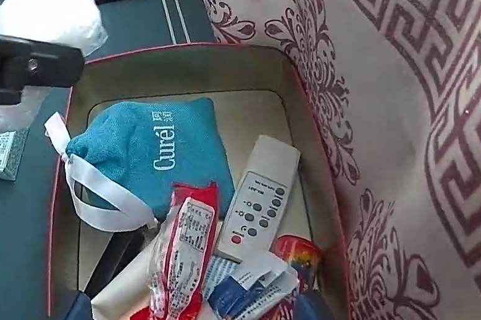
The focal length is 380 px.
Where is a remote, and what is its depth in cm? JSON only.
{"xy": [252, 221], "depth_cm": 25.9}
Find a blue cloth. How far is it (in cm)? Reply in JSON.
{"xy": [145, 147], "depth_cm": 25.5}
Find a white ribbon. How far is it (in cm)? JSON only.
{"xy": [131, 213], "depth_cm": 23.7}
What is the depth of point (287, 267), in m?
0.217
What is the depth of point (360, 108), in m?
0.179
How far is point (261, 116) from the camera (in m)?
0.327
